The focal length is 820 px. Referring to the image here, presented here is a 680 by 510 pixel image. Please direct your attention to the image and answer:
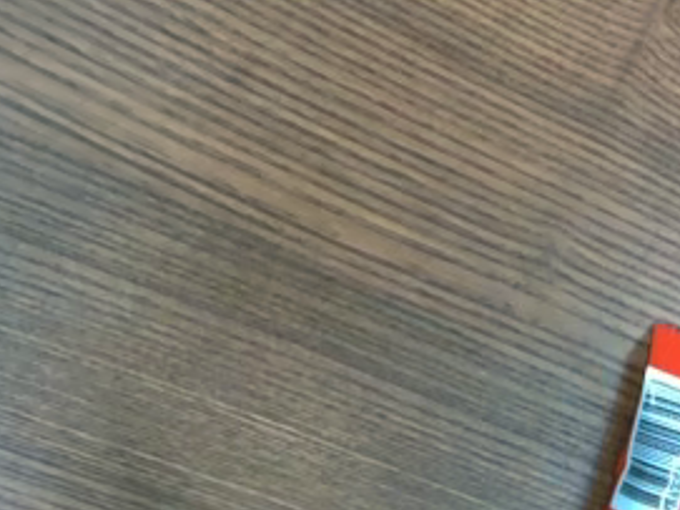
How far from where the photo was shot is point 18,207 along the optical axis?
157mm

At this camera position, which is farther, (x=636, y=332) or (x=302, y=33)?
(x=636, y=332)

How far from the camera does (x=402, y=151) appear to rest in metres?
0.170

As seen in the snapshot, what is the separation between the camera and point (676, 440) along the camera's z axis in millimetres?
183

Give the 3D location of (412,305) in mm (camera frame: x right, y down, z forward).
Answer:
(15, 10, 174)

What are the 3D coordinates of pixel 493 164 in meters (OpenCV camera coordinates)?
(0.033, -0.019, 0.174)

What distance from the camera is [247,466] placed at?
0.171 meters

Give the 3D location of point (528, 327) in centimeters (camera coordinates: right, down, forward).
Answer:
(4.1, 1.6, 17.9)

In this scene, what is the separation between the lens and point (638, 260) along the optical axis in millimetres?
183

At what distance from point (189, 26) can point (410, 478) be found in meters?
0.105

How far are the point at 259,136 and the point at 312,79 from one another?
16mm

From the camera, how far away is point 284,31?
163 mm

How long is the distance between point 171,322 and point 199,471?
3.1 cm

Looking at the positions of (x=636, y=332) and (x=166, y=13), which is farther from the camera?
(x=636, y=332)

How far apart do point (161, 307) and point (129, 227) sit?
17 millimetres

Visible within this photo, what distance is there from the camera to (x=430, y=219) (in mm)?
173

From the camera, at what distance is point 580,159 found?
0.584 ft

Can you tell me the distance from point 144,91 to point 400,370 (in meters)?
0.078

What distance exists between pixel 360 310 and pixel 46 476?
0.071 metres

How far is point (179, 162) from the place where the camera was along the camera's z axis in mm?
162
